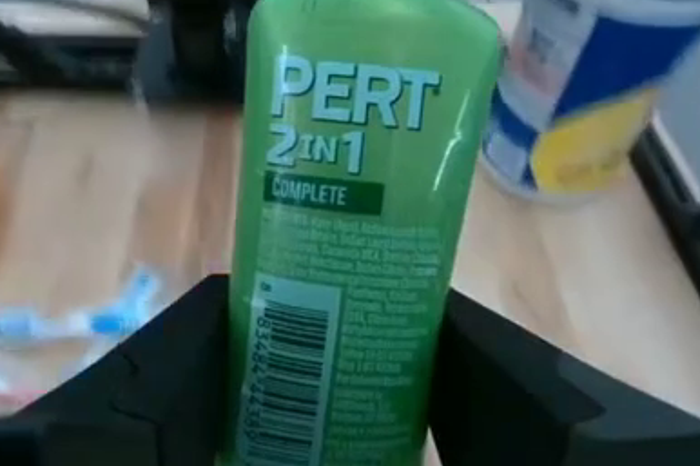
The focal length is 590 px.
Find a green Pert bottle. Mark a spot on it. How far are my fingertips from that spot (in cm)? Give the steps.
Where the fingertips would meet: at (323, 300), depth ≈ 10.9 cm
Green Pert bottle: at (356, 216), depth ≈ 8.1 cm
Ahead = object depth − fingertip depth = 8.1 − 10.9 = -2.8 cm
Right of the fingertips ≈ 0.2 cm
Down from the fingertips ≈ -1.6 cm
Distance = √(ahead² + right² + down²) = √((-2.8)² + 0.2² + (-1.6)²) = 3.2 cm
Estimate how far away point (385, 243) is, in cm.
8.1
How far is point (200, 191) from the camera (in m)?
0.465
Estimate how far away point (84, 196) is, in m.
0.460
